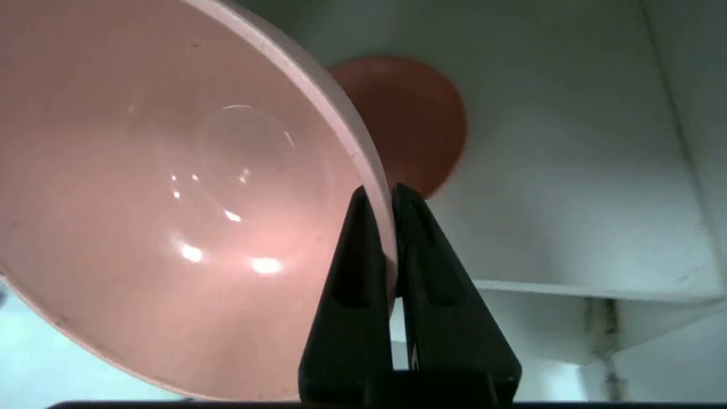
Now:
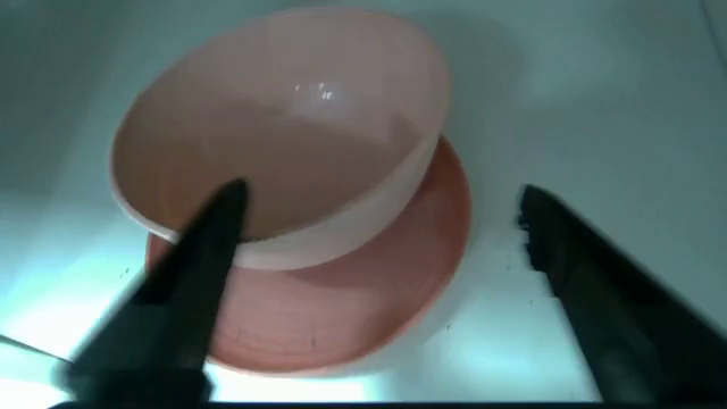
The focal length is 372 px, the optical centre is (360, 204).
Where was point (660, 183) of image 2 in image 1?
[594, 85]
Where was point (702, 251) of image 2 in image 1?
[622, 123]
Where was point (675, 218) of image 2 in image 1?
[604, 106]
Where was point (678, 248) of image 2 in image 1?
[607, 124]
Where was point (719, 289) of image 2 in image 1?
[632, 144]
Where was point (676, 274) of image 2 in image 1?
[606, 140]
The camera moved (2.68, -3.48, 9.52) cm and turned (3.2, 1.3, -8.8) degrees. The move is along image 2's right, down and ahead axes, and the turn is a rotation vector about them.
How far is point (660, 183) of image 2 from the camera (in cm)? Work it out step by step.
Match in image 1: (594, 85)
Lens distortion: small
With the camera's turn undone = (594, 85) rotated by (-3.2, -1.3, 8.8) degrees = (593, 144)
Disparity in x = 593 - 660 = -67 px
Pixels from centre = 593 - 360 = 233 px
Depth = (focal length * move right - pixels from centre * move ahead) / disparity = (372 * 2.68 - 233 * 9.52) / (-67) = (996.96 - 2218.16) / (-67) = -1221.2 / (-67) = 18.2 cm
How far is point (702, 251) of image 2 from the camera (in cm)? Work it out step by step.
Match in image 1: (622, 123)
Lens distortion: small
With the camera's turn undone = (622, 123) rotated by (-3.2, -1.3, 8.8) degrees = (615, 185)
Disparity in x = 615 - 702 = -87 px
Pixels from centre = 615 - 360 = 255 px
Depth = (focal length * move right - pixels from centre * move ahead) / disparity = (372 * 2.68 - 255 * 9.52) / (-87) = (996.96 - 2427.6) / (-87) = -1430.64 / (-87) = 16.4 cm
